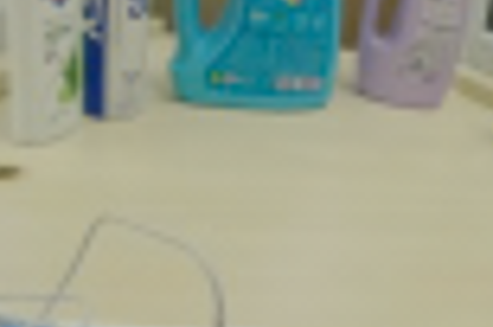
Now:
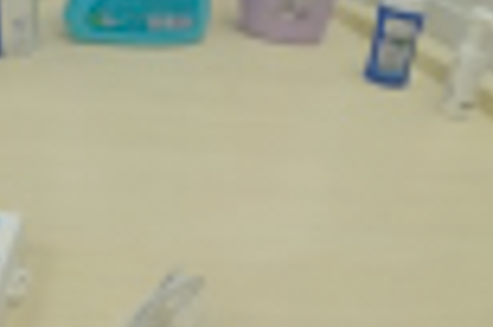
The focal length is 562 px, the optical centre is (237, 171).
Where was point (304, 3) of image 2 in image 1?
[431, 64]
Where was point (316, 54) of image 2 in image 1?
[439, 119]
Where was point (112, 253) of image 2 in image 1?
out of view
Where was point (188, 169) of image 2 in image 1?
[398, 253]
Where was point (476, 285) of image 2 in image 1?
out of view
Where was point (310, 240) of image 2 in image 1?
out of view
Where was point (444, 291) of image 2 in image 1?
out of view
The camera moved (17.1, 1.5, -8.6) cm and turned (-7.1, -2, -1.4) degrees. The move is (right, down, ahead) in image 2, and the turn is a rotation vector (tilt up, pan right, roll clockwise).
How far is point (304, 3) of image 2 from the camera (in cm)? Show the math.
In image 1: (431, 64)
Lens distortion: too large to triangulate
Estimated depth ≈ 68.5 cm
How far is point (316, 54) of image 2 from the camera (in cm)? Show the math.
In image 1: (439, 119)
Lens distortion: too large to triangulate
Estimated depth ≈ 70.5 cm
